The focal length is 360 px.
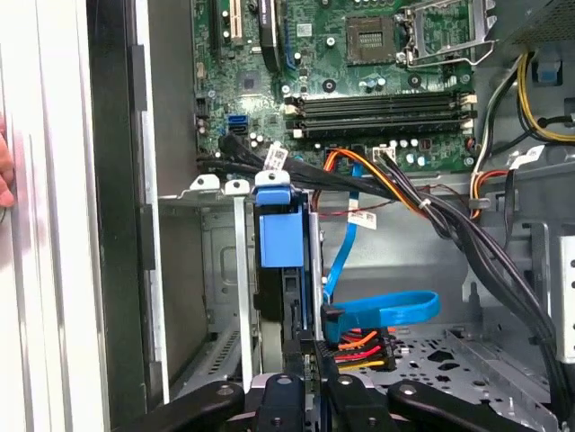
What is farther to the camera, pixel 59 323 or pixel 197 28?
pixel 59 323

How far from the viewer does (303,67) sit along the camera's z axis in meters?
0.317

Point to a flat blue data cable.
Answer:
(387, 310)

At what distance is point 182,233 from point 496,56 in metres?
0.299

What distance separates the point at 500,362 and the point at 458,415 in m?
0.210

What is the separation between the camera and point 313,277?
0.620 feet

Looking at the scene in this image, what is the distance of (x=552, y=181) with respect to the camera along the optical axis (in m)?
0.217

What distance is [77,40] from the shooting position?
0.347 m

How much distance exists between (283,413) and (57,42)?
0.407 meters

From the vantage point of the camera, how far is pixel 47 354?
35.1 cm

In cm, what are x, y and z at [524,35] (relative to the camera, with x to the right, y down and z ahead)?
(18.0, -13.9, 26.5)

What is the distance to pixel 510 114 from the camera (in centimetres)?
31.7

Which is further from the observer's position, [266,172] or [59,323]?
[59,323]

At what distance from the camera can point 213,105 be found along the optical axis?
0.321 m

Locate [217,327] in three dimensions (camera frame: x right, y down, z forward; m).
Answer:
(-0.063, 0.100, 0.335)

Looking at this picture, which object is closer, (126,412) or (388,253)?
(126,412)

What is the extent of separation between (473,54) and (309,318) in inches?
10.57

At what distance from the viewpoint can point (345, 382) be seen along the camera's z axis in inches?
4.57
